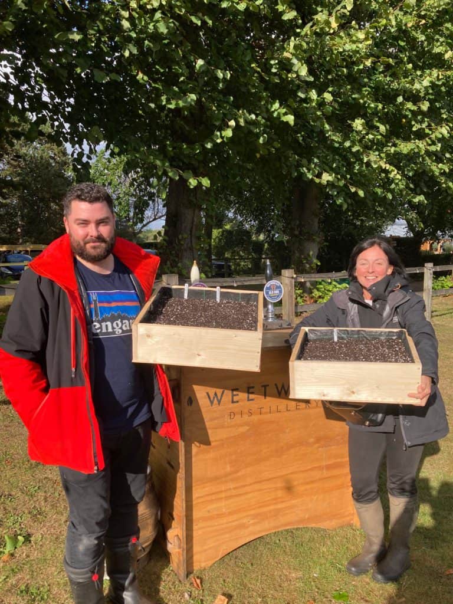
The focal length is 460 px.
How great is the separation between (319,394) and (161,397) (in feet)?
2.76

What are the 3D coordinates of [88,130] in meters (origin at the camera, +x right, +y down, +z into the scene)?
(-2.09, -2.60, 6.93)

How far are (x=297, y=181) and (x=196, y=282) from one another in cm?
1084

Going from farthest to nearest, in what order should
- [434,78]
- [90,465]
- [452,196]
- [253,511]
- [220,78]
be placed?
[452,196] → [434,78] → [220,78] → [253,511] → [90,465]

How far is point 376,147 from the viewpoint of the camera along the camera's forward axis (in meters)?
9.81

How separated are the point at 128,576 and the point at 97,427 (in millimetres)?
1029

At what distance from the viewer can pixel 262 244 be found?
27906 mm

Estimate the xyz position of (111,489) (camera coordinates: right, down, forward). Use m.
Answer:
(-0.62, 1.00, 2.45)

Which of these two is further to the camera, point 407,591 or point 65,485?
point 407,591

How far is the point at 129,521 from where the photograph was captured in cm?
250

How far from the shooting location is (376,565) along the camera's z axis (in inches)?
114

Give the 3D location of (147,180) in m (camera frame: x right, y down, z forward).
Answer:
(-2.04, -3.12, 11.79)

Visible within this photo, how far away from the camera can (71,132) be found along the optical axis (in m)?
6.73

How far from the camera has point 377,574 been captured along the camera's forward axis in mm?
2814

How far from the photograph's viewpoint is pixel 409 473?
262 centimetres

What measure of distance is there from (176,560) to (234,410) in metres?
1.02

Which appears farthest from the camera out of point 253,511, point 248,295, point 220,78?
point 220,78

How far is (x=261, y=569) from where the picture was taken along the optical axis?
296 cm

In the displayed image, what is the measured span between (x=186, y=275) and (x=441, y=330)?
5.98 metres

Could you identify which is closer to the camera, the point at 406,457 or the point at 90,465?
the point at 90,465

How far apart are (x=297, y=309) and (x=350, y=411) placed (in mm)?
6953

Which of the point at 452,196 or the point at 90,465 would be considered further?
the point at 452,196

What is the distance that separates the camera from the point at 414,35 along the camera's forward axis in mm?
10109
